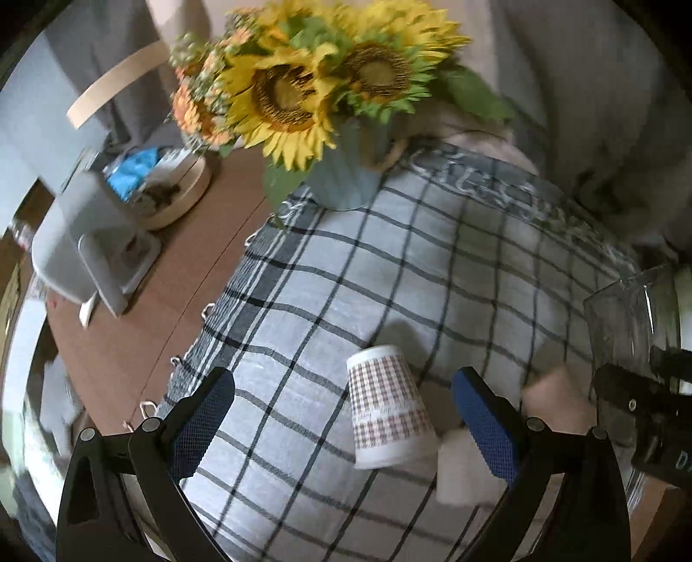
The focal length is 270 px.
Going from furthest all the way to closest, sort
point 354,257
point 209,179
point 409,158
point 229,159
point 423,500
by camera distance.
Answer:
point 229,159, point 209,179, point 409,158, point 354,257, point 423,500

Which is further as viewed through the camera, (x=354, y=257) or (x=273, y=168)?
(x=354, y=257)

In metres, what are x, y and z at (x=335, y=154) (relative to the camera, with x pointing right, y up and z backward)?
(-0.006, 0.138, -0.243)

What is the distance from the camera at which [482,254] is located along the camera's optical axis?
0.299m

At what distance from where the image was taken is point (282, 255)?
322 mm

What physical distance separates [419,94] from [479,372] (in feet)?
0.836

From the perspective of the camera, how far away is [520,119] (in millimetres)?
271

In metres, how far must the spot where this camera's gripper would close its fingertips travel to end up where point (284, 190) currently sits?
0.138

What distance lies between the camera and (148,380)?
0.271 meters

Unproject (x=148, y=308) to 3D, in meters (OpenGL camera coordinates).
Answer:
(-0.286, -0.025, -0.317)

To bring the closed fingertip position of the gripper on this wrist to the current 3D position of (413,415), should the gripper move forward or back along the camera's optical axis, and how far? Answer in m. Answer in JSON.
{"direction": "forward", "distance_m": 0.048}

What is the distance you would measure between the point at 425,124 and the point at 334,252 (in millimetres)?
232

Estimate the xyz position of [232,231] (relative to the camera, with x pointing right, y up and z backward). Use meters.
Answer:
(-0.160, 0.089, -0.359)

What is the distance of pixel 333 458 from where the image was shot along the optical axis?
0.219 meters

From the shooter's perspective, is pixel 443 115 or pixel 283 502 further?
pixel 443 115

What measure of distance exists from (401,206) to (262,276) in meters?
0.203

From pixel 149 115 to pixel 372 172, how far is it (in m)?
0.619

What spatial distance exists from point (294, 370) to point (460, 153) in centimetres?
36.0

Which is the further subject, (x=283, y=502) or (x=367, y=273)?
(x=367, y=273)

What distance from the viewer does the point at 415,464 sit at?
0.209m

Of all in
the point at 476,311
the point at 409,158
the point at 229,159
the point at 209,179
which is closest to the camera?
the point at 476,311

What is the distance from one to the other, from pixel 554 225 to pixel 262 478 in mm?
503

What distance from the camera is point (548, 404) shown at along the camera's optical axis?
0.172 m

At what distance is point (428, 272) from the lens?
0.968ft

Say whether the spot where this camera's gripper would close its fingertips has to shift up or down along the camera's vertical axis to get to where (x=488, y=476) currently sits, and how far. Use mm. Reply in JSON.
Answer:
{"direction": "down", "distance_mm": 107}

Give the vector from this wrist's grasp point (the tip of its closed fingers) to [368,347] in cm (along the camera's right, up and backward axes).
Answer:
(2.7, -2.1, -13.4)

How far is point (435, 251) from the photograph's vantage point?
306mm
